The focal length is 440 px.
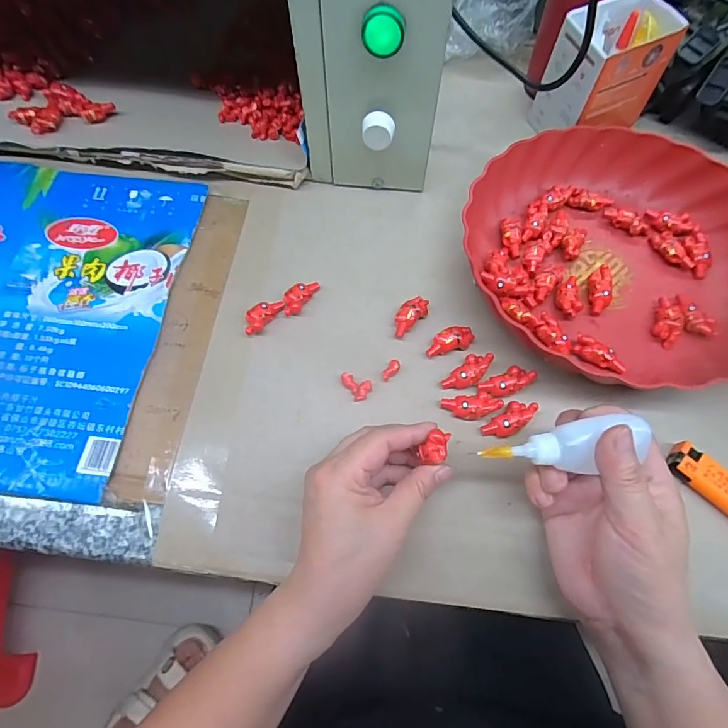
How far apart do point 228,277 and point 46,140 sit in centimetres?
23.4

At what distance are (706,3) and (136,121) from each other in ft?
1.780

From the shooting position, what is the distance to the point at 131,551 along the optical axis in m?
0.297

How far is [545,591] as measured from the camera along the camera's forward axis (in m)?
0.286

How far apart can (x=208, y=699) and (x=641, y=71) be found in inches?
22.06

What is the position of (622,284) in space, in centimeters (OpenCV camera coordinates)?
(21.8, -6.7, 37.4)

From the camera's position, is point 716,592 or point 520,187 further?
point 520,187

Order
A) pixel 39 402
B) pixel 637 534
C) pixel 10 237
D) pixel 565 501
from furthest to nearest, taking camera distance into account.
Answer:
1. pixel 10 237
2. pixel 39 402
3. pixel 565 501
4. pixel 637 534

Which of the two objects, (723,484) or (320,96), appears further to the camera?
(320,96)

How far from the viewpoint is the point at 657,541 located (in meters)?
0.221

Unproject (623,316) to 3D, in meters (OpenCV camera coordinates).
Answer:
(0.213, -0.039, 0.362)

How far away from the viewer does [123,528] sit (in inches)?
11.95

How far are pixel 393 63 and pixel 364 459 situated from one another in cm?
27.9

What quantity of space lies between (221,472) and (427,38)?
1.090ft

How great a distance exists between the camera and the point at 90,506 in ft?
1.017

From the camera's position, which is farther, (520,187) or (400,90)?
(520,187)

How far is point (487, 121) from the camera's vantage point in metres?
0.475

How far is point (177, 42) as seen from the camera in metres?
0.469

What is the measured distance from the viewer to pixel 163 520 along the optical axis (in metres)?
0.303

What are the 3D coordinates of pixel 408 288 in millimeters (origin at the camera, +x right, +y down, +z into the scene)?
(38, -65, 378)

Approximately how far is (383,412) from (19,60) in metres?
0.520

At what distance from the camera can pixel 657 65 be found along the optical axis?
384mm

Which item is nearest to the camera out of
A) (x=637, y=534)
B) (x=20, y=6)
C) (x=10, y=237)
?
(x=637, y=534)
